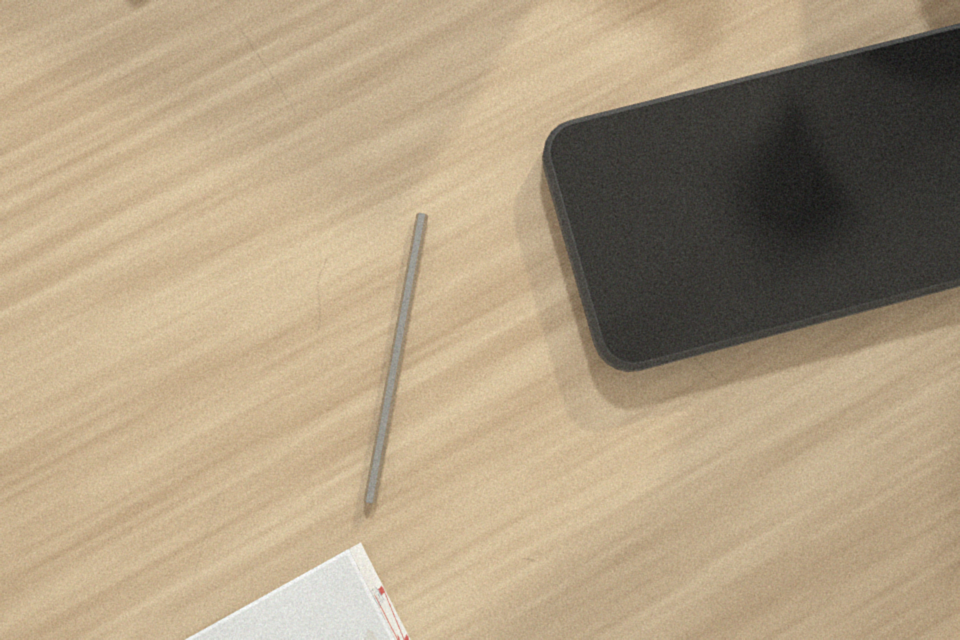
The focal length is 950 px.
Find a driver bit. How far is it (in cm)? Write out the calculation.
Position in the image: (395, 359)
Endpoints: (369, 502), (422, 213)
Size in pixels = sqrt((422 - 369)^2 + (502 - 213)^2) = 294 px
True size ≈ 8.3 cm
Depth = focal length * true size / size in pixels = 950 * 8.3 / 294 = 26.8 cm
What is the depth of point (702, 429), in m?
0.266
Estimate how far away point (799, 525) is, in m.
0.262
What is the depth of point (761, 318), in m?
0.263
